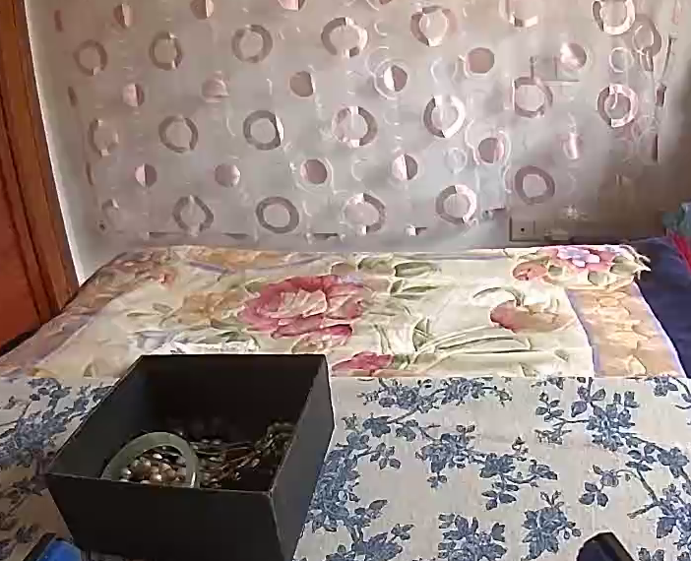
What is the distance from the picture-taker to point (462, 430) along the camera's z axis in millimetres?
374

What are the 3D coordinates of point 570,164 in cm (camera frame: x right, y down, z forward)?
(79.7, -43.1, 204.2)

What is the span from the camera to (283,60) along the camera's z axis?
81.10 inches

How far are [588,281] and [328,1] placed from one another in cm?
132.9

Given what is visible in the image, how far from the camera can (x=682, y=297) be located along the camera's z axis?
3.766ft

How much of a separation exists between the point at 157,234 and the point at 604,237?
171.3cm

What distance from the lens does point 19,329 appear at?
130.5cm

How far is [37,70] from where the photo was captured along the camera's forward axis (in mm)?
2135

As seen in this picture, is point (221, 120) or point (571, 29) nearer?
point (571, 29)

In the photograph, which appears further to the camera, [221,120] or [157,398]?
[221,120]

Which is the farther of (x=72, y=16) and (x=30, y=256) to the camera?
(x=72, y=16)

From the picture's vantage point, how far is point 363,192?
220.6cm

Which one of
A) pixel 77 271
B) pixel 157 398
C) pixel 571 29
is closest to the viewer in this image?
pixel 157 398

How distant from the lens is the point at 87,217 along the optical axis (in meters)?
2.351

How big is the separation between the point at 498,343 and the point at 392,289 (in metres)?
0.325

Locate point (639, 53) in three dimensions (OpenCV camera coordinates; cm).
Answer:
(102.0, -83.0, 185.4)

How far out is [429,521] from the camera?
30.2 cm

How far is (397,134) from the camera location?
211.6 centimetres

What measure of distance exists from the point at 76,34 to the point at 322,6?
95.9 cm

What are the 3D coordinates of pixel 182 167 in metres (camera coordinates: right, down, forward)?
(-0.615, -0.443, 2.242)

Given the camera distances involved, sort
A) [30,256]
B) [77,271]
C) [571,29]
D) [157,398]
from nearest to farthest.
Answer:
[157,398], [30,256], [571,29], [77,271]

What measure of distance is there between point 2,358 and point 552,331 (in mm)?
1080

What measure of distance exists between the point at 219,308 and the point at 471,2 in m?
1.375
